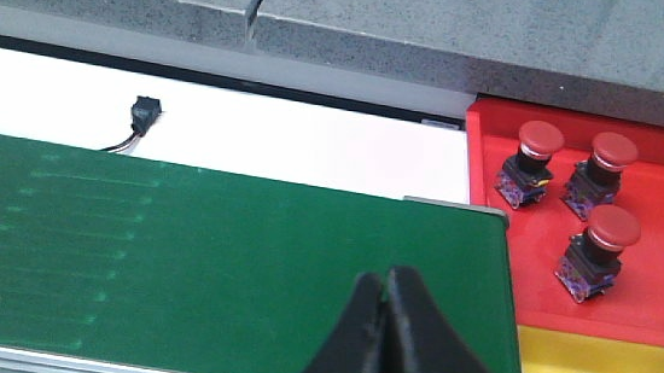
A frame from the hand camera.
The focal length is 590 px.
What's the actual width across the red button at pixel (x=615, y=228)? (in centimeters)
about 3.7 centimetres

